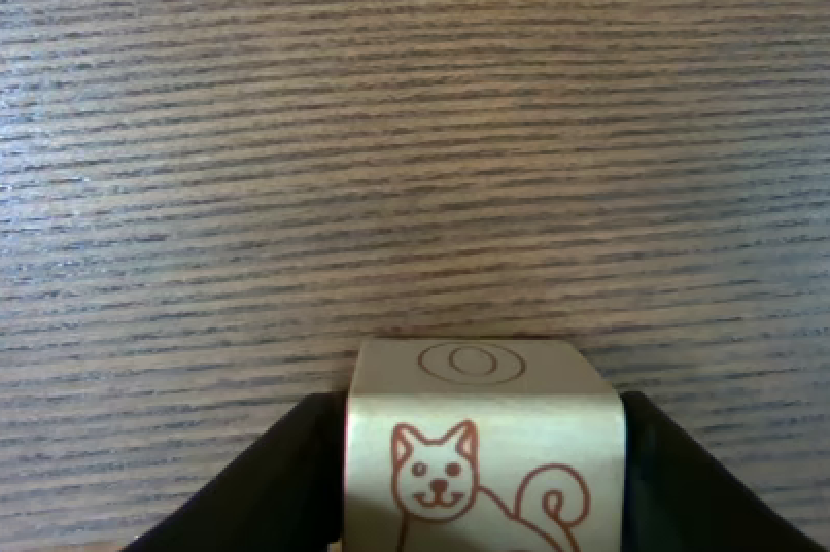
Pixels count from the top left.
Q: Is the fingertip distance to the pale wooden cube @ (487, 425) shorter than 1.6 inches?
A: yep
